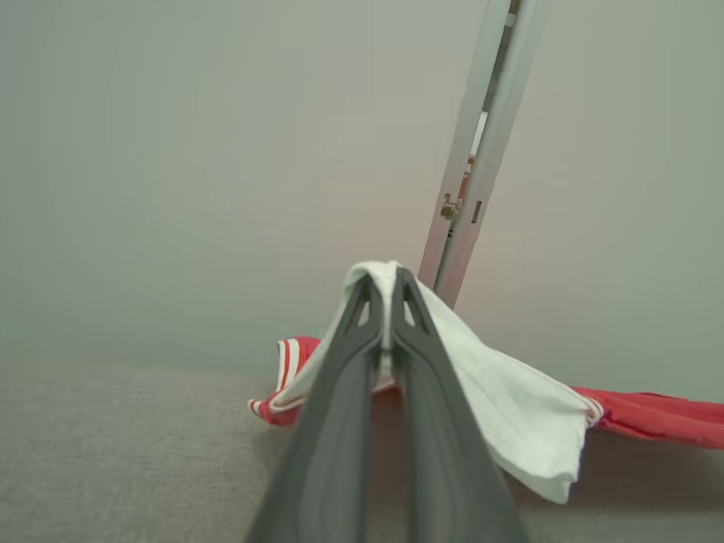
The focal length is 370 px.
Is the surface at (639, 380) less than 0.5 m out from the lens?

nope

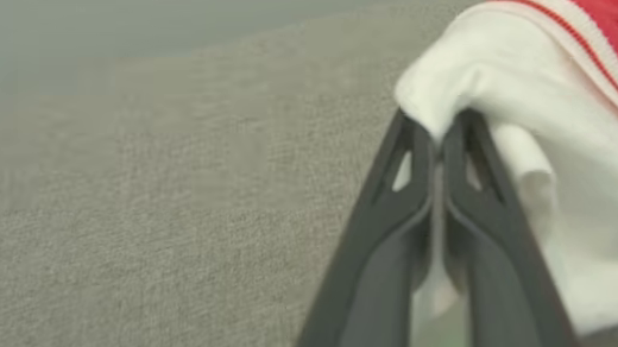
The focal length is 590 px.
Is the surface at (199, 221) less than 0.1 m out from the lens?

nope

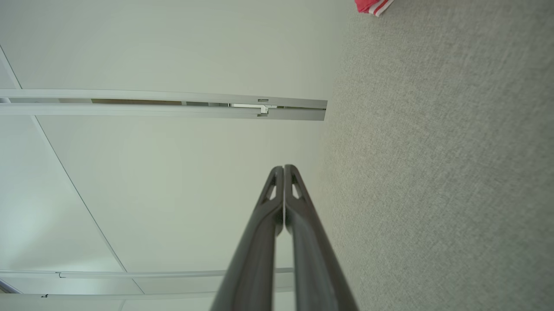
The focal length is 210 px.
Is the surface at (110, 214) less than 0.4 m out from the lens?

nope

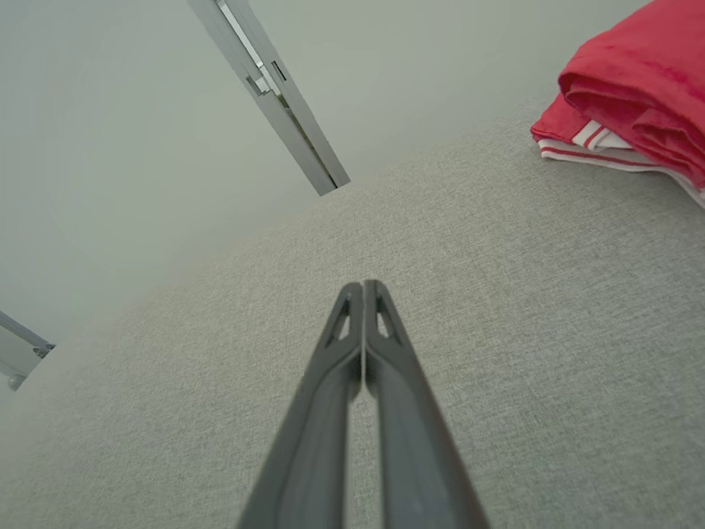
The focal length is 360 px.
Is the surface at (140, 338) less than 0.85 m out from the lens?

yep

